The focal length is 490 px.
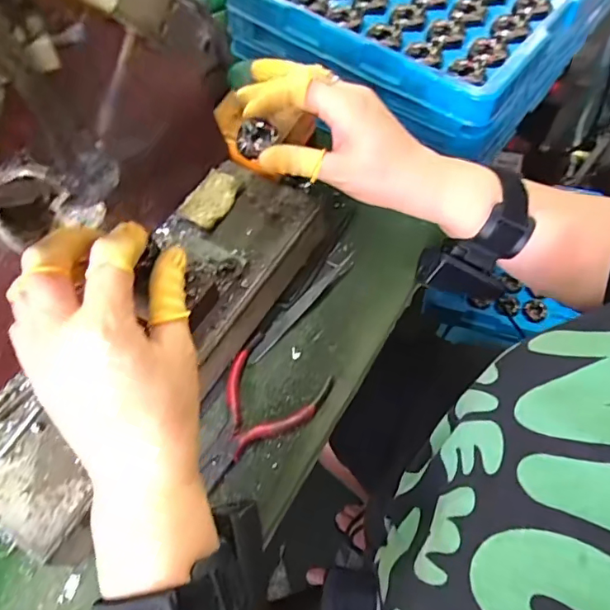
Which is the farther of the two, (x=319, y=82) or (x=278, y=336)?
(x=278, y=336)

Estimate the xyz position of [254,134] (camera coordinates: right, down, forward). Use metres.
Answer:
(-0.036, -0.122, 0.354)

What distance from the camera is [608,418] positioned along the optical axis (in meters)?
0.207

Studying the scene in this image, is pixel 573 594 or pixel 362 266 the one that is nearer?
pixel 573 594

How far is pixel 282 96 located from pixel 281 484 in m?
0.262

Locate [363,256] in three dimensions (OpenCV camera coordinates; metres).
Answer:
(0.049, -0.041, 0.411)

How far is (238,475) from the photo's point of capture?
33.0cm

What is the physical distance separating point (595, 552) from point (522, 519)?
0.033m

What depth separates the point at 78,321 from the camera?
216 mm

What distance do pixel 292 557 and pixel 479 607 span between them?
2.951 ft

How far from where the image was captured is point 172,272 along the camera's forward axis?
26.1 centimetres

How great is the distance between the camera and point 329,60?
1.397ft

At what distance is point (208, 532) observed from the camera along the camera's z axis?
231 mm

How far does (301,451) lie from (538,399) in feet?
0.532

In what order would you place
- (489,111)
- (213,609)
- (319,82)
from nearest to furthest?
1. (213,609)
2. (319,82)
3. (489,111)

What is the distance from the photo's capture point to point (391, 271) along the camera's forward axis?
0.403 m

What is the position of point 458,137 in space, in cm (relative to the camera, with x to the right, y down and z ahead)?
(12.4, -13.5, 40.0)

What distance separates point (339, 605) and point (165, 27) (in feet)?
1.349

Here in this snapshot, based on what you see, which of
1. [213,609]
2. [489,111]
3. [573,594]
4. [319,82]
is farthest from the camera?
[489,111]

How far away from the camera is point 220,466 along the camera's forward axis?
1.068ft

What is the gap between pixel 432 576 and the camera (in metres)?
0.228

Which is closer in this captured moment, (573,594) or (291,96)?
(573,594)
